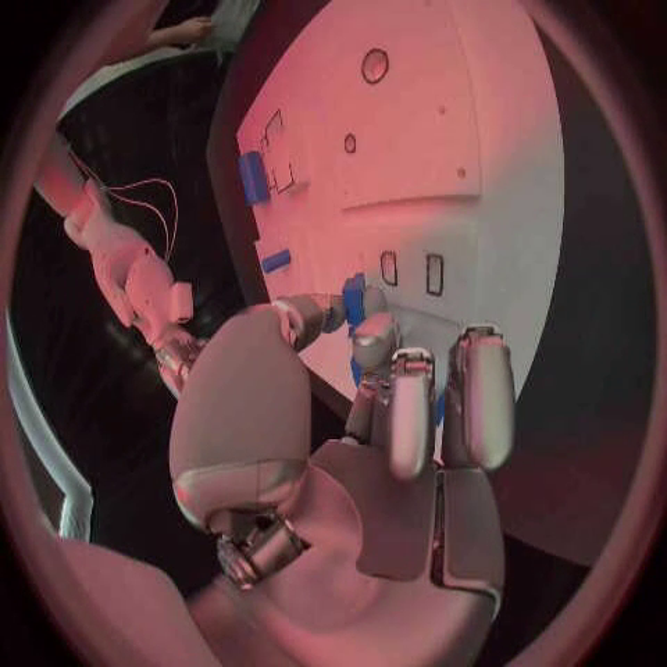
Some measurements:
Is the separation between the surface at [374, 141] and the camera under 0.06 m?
no

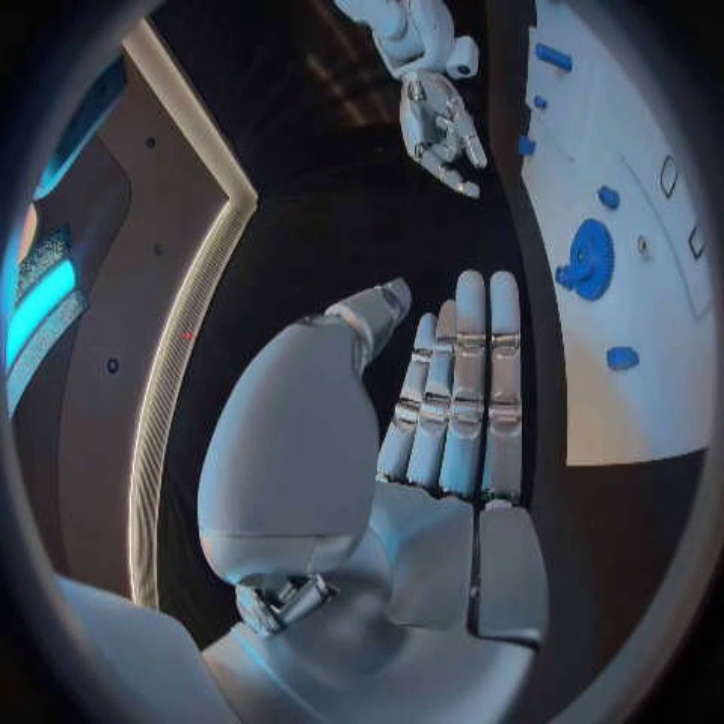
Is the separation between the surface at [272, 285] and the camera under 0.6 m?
no

